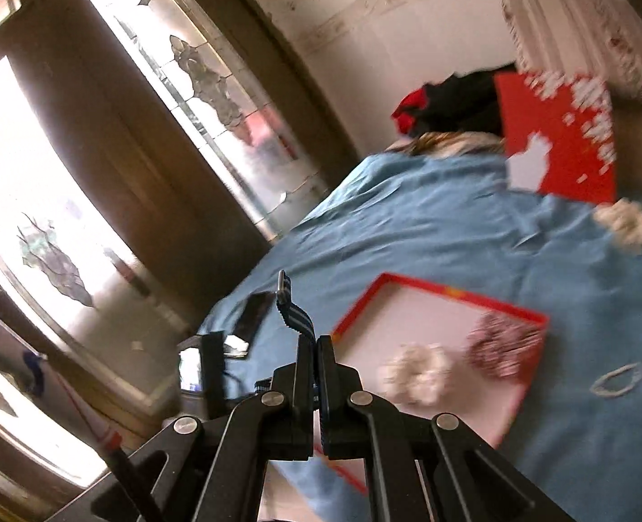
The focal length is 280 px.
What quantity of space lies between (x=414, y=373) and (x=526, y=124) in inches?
18.57

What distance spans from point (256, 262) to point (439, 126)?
820 millimetres

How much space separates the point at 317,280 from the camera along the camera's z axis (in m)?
0.545

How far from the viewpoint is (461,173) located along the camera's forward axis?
0.551 meters

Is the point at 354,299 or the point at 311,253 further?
the point at 311,253

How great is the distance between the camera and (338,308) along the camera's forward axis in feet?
1.506

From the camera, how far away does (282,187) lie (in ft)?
3.628

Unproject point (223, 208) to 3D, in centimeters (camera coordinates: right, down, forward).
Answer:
(-35.7, -19.3, 96.8)

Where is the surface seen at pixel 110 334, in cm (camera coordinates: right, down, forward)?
(-79.5, 27.4, 80.7)

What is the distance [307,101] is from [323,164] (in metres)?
0.293

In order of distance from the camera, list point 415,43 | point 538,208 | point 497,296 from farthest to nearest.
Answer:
point 415,43, point 538,208, point 497,296

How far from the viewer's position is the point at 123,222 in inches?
30.28

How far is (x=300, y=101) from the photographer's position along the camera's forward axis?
3.431 feet

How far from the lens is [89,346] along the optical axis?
75.9cm

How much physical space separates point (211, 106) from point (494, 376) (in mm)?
1106

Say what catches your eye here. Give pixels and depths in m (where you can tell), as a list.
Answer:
- box [359, 301]: 0.417 m
- watch [294, 311]

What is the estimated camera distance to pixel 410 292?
0.403 meters

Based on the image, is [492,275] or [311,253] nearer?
[492,275]
